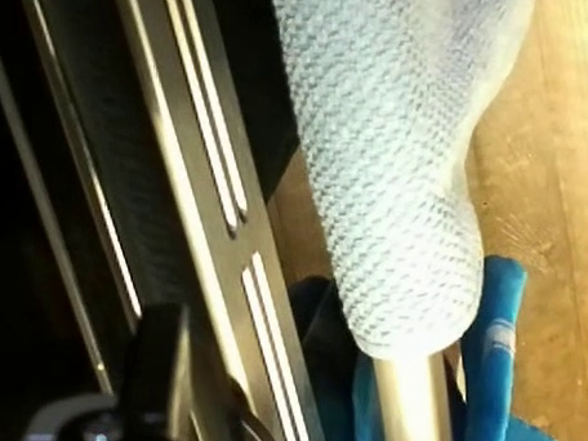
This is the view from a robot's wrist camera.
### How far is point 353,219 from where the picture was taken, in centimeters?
roughly 29.4 cm

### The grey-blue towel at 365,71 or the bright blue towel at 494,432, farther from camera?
the bright blue towel

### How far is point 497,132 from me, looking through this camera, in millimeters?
roughly 1175 mm

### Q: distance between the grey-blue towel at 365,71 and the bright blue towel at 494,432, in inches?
roughly 7.4 in

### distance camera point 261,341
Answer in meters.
roughly 0.337 m

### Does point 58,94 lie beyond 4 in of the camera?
yes

